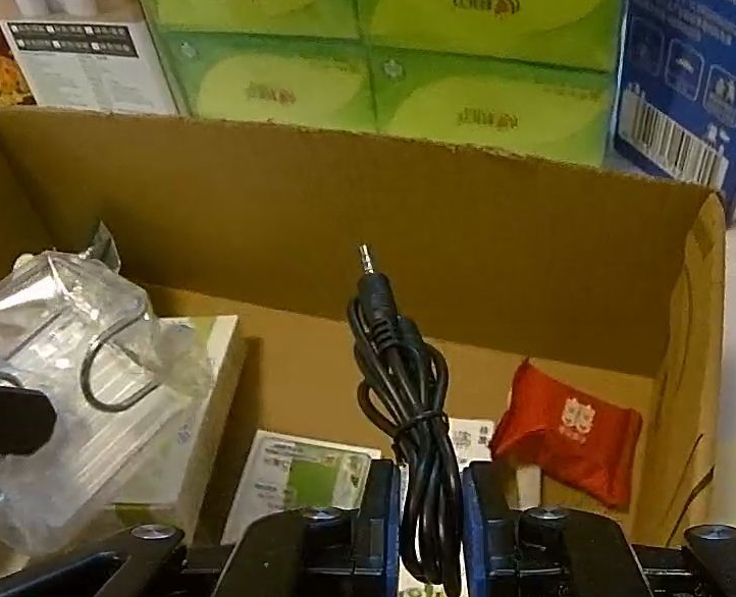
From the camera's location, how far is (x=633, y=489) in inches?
12.07

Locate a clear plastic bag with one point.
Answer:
(93,345)

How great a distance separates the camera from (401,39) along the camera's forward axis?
377 millimetres

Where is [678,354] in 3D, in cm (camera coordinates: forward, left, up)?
(24.8, -10.7, -2.0)

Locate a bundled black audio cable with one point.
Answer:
(405, 387)

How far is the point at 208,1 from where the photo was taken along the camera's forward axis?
0.395 metres

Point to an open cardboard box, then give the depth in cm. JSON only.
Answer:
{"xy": [327, 147], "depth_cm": 28.5}

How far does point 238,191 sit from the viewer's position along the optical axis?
1.055 feet

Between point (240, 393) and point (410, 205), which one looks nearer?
point (410, 205)

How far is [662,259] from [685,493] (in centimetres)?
11.2

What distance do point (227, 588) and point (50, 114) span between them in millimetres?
299

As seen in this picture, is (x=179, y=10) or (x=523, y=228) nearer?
(x=523, y=228)

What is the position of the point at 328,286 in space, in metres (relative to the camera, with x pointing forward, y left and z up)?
(0.361, 0.019, 0.006)

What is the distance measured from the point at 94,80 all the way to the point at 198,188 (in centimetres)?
20.9

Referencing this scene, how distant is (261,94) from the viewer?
0.442 metres

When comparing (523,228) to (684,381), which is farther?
(523,228)

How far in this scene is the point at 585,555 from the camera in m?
0.079

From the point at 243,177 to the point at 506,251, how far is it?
113 millimetres

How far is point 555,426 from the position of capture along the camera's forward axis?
0.304 meters

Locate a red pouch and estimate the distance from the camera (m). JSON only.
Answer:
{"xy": [568, 426], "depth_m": 0.304}

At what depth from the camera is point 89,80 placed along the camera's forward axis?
47.6cm
